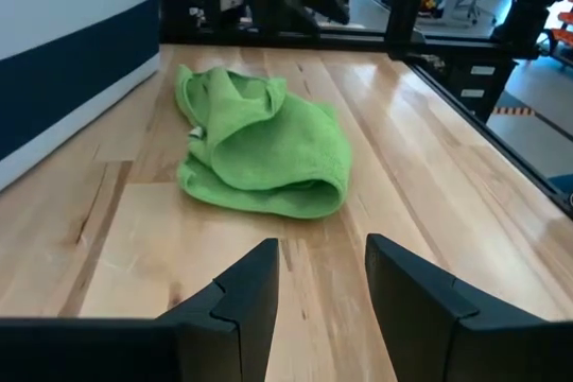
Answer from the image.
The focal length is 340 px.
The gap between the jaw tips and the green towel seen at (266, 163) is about 16.3 cm.
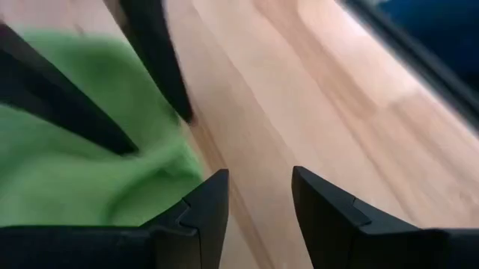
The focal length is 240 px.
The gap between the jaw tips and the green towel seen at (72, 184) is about 9.4 cm.
